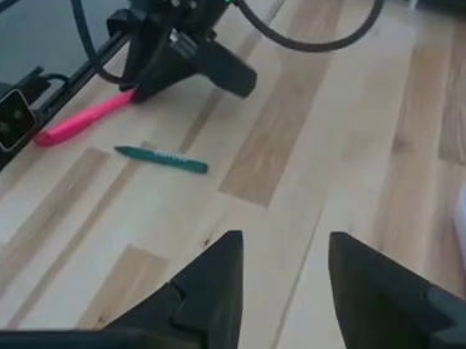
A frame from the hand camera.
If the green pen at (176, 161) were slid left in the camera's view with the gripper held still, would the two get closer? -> No
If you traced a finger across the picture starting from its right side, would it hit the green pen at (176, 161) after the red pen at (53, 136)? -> No
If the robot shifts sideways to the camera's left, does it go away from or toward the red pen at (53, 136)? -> Toward
